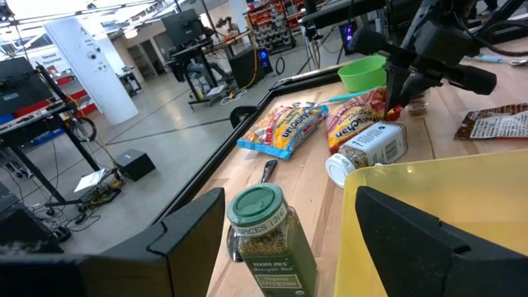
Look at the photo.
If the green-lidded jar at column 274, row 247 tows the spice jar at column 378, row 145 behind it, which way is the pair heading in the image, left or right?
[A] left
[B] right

A

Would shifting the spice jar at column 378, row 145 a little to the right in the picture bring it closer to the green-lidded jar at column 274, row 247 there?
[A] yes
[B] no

B

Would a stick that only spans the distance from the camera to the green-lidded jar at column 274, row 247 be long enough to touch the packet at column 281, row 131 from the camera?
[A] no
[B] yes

A

